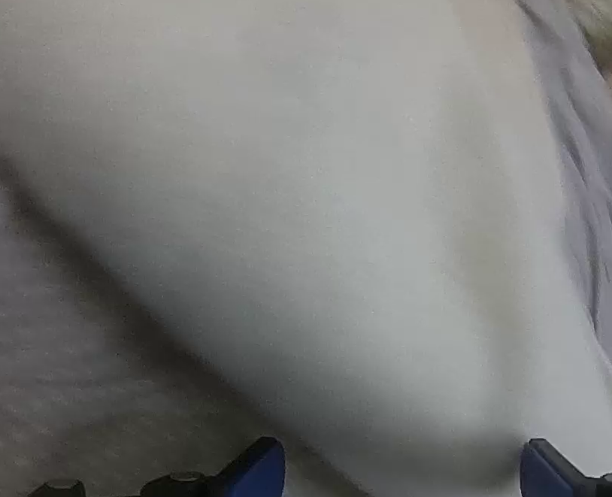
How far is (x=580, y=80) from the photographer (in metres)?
0.709

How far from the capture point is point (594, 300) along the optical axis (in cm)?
72.8

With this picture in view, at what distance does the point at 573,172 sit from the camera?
2.225 ft

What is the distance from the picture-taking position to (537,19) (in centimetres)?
63.4

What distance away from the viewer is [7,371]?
11.3cm

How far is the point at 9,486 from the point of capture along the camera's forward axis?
0.105 metres

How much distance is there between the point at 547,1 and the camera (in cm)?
63.6

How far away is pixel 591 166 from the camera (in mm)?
731
